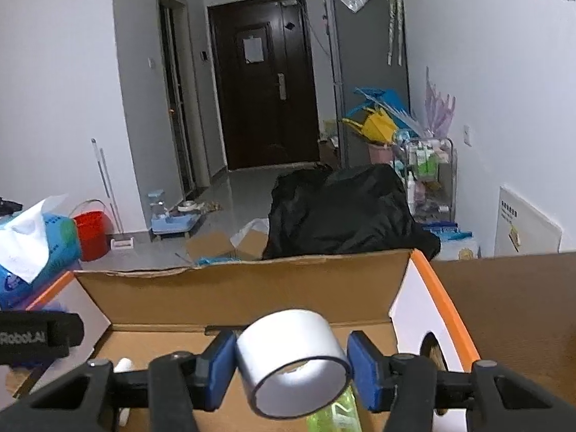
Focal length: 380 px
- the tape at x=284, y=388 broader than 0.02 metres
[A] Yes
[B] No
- [A]
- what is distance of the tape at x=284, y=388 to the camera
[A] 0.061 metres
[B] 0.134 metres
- [B]
